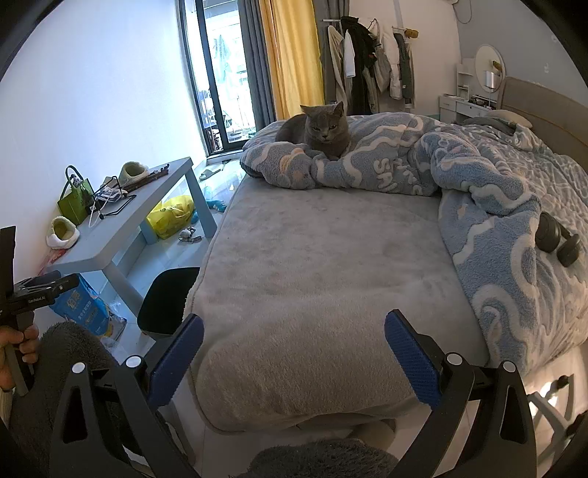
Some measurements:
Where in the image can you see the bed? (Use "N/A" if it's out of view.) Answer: <312, 276>
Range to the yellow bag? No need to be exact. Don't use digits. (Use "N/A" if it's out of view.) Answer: one hundred twenty-five centimetres
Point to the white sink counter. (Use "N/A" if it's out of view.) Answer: N/A
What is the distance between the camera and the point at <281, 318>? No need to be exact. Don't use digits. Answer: twenty-six centimetres
